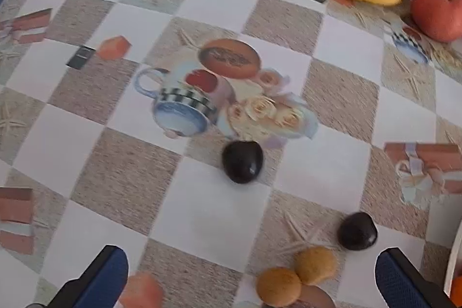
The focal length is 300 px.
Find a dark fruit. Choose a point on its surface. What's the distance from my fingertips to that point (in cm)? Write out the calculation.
Where the fingertips would meet: at (248, 238), depth ≈ 13.1 cm
Dark fruit: at (242, 156), depth ≈ 19.0 cm
Forward = object depth - fingertip depth = 19.0 - 13.1 = 5.9 cm
Right of the fingertips ≈ -0.4 cm
Down from the fingertips ≈ -3.7 cm
Total distance = √(forward² + right² + down²) = √(5.9² + (-0.4)² + (-3.7)²) = 7.0 cm
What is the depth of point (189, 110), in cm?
21.8
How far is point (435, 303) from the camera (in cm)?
6.8
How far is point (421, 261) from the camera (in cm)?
19.8
